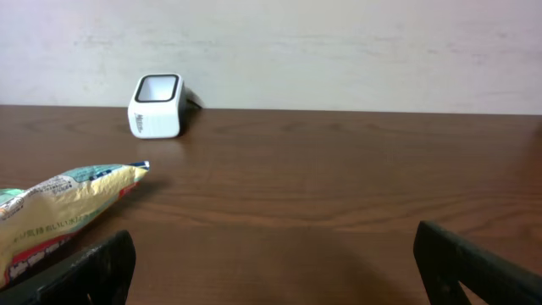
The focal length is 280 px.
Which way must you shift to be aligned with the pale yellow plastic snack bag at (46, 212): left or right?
left
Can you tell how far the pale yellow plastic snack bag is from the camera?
approximately 248 millimeters
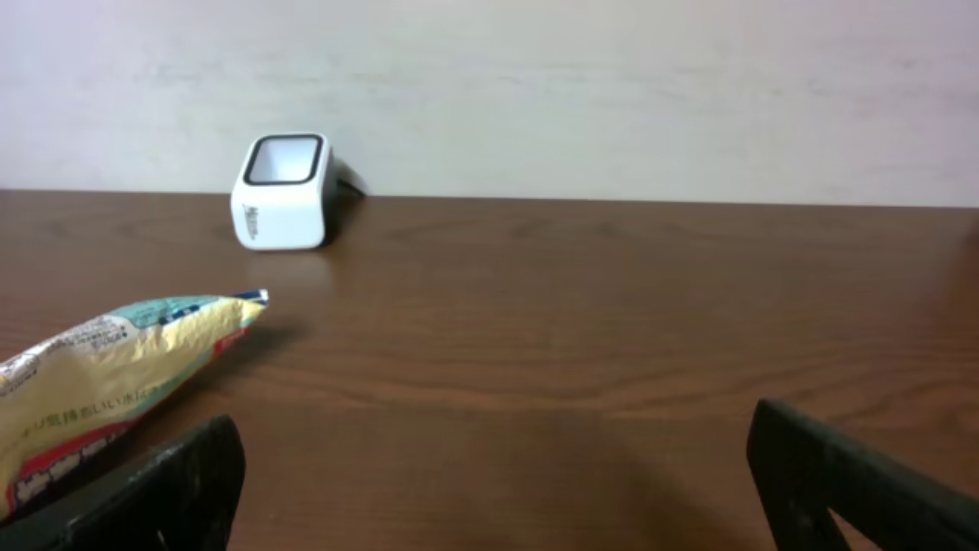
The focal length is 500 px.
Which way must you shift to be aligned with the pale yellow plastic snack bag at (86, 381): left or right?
left
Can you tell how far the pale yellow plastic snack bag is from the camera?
approximately 250 millimeters
